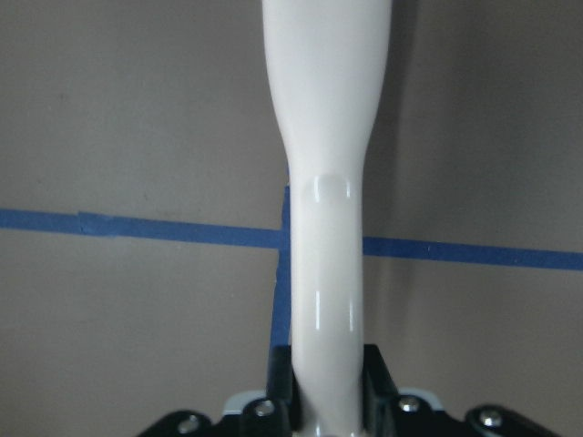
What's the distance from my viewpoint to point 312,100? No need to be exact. approx. 5 in
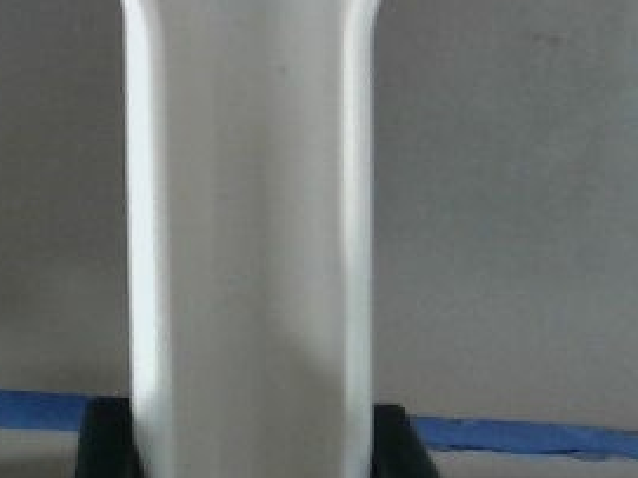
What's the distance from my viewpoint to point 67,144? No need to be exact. approx. 10 in
